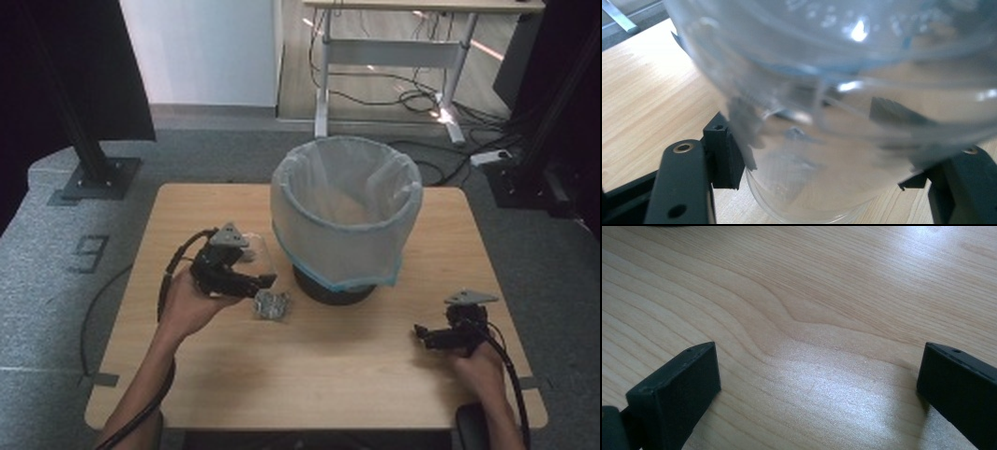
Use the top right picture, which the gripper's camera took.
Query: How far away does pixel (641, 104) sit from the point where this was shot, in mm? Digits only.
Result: 290
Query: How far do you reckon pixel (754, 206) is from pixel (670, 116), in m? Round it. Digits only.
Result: 0.17
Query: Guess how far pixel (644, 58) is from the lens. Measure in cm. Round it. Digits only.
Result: 34
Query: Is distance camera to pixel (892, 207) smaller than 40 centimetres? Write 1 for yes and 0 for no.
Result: 1
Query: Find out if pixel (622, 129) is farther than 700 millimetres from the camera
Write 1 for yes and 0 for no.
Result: 0
